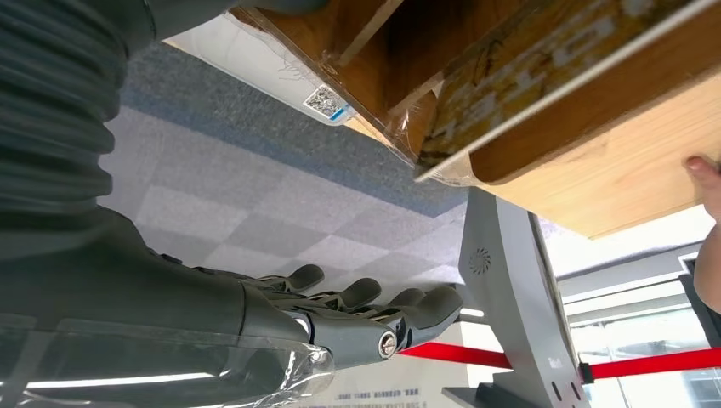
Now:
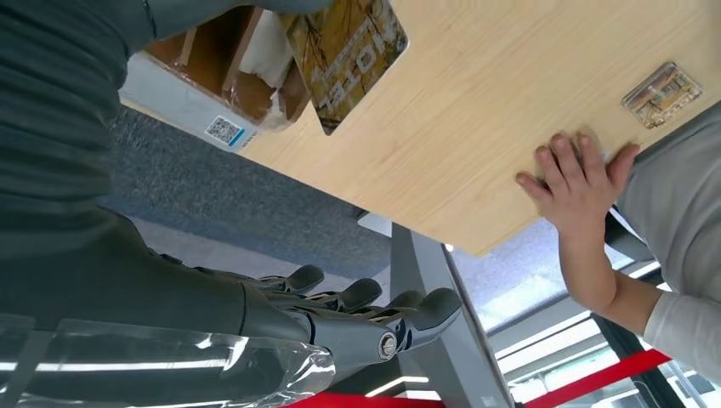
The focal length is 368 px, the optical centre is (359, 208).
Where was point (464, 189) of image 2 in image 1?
[607, 171]
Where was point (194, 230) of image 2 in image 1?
[270, 154]
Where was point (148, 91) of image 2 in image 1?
[237, 54]
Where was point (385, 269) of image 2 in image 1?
[456, 207]
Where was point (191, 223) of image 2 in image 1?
[267, 147]
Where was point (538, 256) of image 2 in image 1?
hidden
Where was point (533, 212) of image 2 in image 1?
[689, 197]
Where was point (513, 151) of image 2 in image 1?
[697, 130]
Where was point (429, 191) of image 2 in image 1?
[561, 171]
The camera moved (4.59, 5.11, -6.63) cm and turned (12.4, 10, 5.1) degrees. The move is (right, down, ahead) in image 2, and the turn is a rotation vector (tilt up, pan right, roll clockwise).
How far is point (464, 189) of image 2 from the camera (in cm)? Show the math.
In image 1: (607, 171)
Lens distortion: small
With the camera's turn undone = (607, 171) rotated by (-12.4, -10, -5.1) degrees = (522, 234)
Shift in x = 522 - 464 = 58 px
Pixels from centre = 522 - 359 = 163 px
Depth = (focal length * move right - pixels from centre * move ahead) / shift = (368 * 4.59 - 163 * (-6.63)) / 58 = (1689.12 - (-1080.69)) / 58 = 2769.81 / 58 = 47.8 cm
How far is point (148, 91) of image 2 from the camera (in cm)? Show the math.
In image 1: (237, 54)
Lens distortion: small
With the camera's turn undone = (237, 54) rotated by (-12.4, -10, -5.1) degrees = (161, 147)
Shift in y = 147 - 91 = 56 px
Pixels from centre = 147 - 208 = -61 px
Depth = (focal length * move down - pixels from centre * move ahead) / shift = (368 * 5.11 - (-61) * (-6.63)) / 56 = (1880.48 - 404.43) / 56 = 1476.05 / 56 = 26.4 cm
